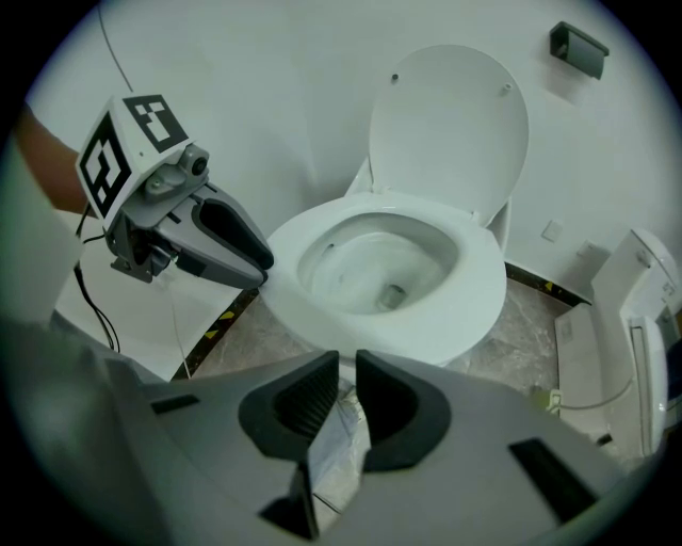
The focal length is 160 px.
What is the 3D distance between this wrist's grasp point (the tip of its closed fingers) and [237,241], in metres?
0.152

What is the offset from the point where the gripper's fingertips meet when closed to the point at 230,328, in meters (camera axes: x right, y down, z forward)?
(-0.529, 0.215, 0.527)

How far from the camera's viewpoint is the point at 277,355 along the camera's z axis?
1.912 ft

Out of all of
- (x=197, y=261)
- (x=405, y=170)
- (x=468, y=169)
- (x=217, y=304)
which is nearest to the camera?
(x=197, y=261)

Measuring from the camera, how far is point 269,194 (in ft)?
2.358

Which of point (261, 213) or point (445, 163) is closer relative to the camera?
point (445, 163)

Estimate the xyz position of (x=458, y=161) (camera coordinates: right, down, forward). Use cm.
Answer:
(25.6, -24.9, 27.7)

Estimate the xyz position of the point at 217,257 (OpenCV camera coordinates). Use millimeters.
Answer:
(-89, -10, 95)

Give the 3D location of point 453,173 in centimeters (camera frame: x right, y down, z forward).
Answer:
(25.1, -22.9, 29.8)

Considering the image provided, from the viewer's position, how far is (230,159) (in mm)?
498

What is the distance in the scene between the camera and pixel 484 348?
0.521 meters

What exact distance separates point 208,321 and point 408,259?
0.809 meters

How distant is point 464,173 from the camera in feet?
0.927

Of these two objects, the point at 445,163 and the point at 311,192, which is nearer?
the point at 445,163

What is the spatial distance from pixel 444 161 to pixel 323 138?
707 millimetres

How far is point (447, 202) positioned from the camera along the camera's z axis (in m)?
0.340

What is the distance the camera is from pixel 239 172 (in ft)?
1.814

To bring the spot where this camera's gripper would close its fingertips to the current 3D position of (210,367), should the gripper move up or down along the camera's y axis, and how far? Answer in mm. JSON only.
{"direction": "down", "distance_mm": 373}

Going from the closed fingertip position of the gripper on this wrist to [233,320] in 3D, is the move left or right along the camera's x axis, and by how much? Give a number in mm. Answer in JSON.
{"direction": "left", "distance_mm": 519}

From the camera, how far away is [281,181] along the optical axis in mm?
750

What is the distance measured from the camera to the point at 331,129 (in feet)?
2.140

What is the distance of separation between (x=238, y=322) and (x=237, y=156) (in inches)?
29.15

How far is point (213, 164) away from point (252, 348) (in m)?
0.766

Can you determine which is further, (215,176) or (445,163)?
(215,176)

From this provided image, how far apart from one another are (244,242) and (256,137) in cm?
74.0

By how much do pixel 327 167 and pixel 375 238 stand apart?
0.672m

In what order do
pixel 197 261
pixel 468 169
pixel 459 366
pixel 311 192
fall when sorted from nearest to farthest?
pixel 197 261 → pixel 468 169 → pixel 459 366 → pixel 311 192
